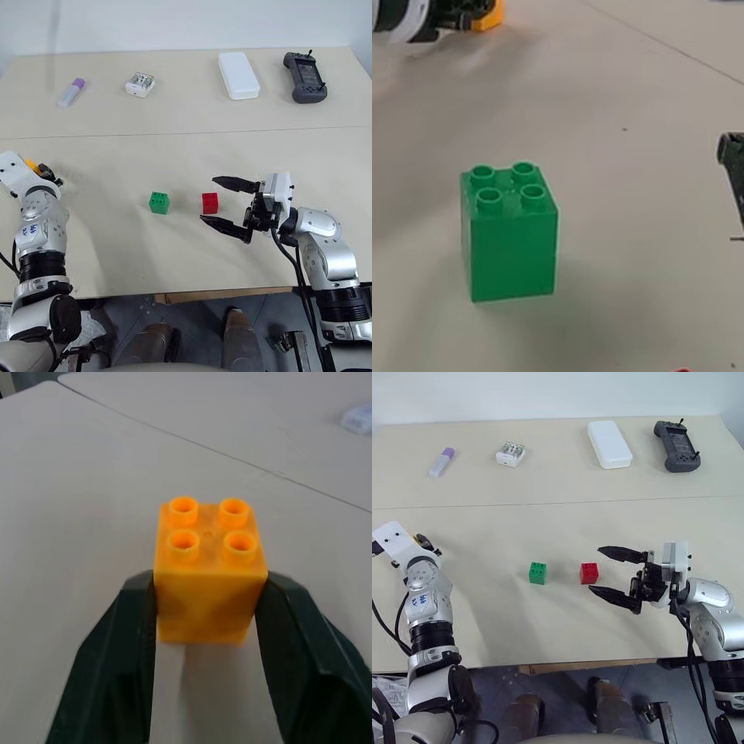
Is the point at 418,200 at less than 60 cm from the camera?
yes

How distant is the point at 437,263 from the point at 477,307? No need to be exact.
around 3 cm

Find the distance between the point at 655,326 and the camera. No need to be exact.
around 23 cm

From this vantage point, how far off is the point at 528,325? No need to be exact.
around 23 cm

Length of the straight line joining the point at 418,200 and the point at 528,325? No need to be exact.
around 9 cm

